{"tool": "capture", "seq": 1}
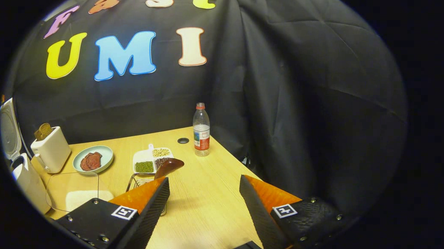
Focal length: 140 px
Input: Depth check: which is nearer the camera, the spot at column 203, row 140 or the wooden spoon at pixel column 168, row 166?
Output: the wooden spoon at pixel column 168, row 166
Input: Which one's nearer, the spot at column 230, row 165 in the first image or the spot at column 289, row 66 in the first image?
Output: the spot at column 230, row 165 in the first image
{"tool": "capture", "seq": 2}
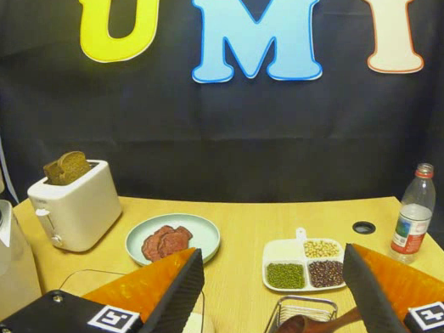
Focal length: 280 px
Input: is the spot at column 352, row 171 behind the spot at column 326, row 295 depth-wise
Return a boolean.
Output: true
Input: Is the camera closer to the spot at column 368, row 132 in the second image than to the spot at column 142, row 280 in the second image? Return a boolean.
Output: false
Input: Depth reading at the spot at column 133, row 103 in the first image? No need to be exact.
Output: 593 millimetres
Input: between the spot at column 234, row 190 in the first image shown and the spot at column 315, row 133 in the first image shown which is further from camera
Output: the spot at column 315, row 133 in the first image shown
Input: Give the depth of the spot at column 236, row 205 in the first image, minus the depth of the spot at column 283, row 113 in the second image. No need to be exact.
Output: -383 millimetres
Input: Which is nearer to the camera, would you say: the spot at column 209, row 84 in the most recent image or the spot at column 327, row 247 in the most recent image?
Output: the spot at column 327, row 247 in the most recent image
